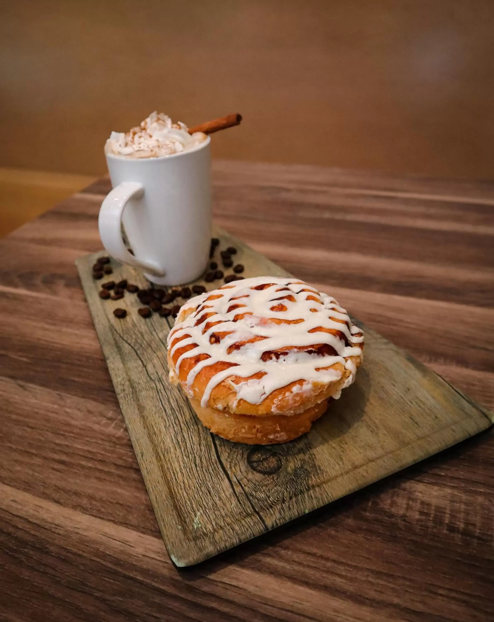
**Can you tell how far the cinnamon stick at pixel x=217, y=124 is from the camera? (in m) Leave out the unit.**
0.566

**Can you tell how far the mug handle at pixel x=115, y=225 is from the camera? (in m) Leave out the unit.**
0.517

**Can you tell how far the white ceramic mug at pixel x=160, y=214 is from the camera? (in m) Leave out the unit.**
0.548

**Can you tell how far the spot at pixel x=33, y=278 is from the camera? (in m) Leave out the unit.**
0.599

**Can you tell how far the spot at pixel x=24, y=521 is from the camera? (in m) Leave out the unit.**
0.388

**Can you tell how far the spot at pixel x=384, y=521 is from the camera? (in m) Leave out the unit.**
0.381

